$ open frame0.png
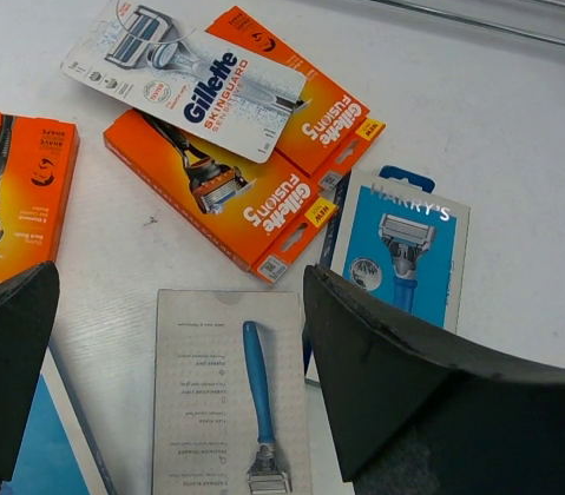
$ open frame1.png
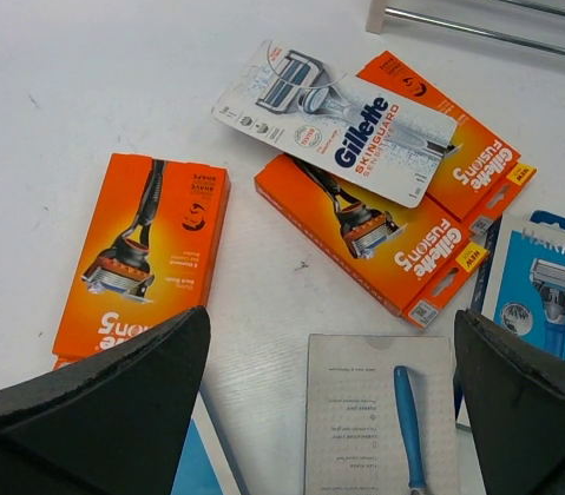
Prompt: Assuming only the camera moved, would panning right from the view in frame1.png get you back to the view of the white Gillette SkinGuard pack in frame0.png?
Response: yes

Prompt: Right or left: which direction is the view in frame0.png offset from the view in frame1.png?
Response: right

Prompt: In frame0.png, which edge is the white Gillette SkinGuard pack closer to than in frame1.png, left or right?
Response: left

